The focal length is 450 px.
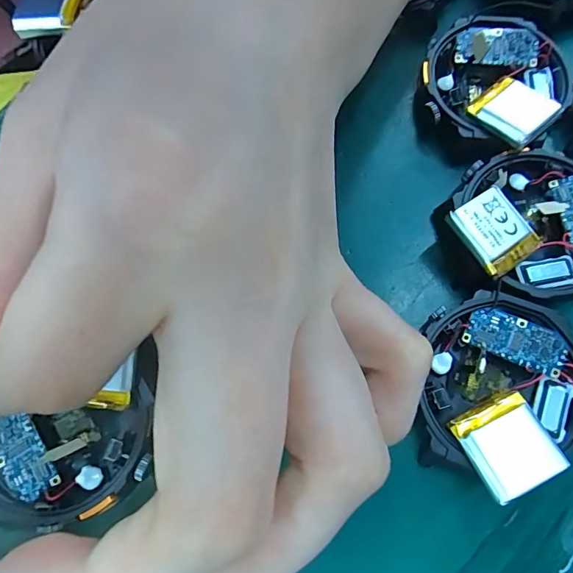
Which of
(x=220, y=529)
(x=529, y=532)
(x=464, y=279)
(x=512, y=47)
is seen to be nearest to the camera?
(x=220, y=529)

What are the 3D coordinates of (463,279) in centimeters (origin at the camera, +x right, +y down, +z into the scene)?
(5.4, -0.2, 13.3)

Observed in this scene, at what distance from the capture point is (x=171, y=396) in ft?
0.239

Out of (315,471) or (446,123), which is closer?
(315,471)

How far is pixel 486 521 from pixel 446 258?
0.254 feet

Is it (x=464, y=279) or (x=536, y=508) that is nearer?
(x=536, y=508)

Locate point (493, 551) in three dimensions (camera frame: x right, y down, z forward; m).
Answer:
(0.055, 0.071, 0.111)

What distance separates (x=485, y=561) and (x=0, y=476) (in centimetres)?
12.9

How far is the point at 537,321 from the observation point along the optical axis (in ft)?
0.396

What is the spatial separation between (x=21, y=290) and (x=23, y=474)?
7.2 centimetres

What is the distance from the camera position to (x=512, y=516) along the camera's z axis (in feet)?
0.369

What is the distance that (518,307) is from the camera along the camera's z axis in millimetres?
122

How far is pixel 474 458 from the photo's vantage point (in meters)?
0.108

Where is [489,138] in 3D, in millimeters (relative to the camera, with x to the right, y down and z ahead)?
(65, -46, 141)

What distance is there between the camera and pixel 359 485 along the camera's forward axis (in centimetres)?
7.4

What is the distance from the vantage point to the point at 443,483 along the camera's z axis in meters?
0.114

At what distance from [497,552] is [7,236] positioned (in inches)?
5.43

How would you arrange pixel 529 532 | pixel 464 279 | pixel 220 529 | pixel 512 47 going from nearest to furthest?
pixel 220 529 → pixel 529 532 → pixel 464 279 → pixel 512 47

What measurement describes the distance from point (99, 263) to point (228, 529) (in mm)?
42

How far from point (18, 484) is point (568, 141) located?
193mm

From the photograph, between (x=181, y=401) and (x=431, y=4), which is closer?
(x=181, y=401)

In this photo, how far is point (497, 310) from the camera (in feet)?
0.402

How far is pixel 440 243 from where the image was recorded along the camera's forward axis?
14.1 centimetres
